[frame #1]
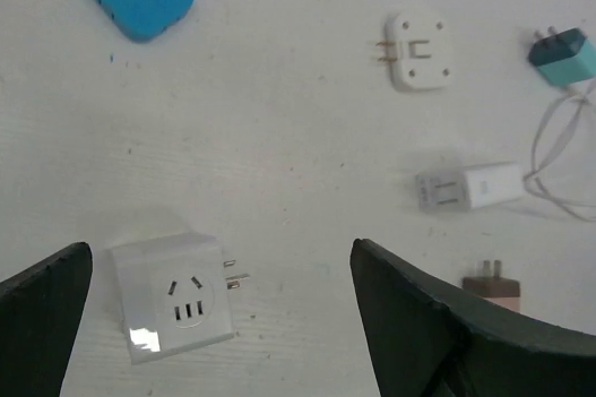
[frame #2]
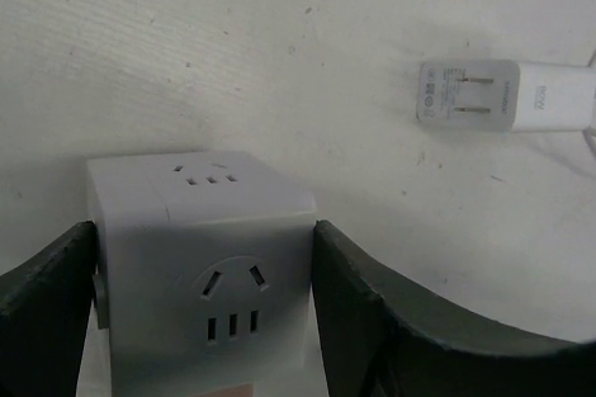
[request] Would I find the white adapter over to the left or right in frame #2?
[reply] left
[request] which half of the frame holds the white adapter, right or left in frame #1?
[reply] right
